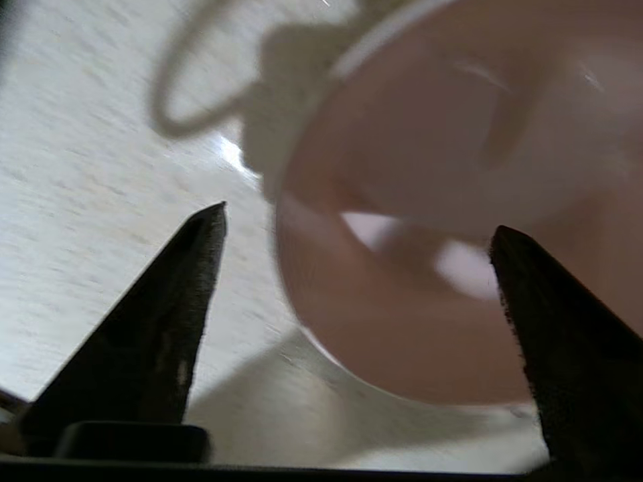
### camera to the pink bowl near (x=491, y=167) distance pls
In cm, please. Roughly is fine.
15

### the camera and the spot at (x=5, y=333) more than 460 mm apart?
No.

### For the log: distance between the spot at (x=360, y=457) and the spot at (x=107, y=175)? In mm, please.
192

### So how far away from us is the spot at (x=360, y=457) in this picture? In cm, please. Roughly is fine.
24

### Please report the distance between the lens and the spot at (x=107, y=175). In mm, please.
158

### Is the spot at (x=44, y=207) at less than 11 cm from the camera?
No.

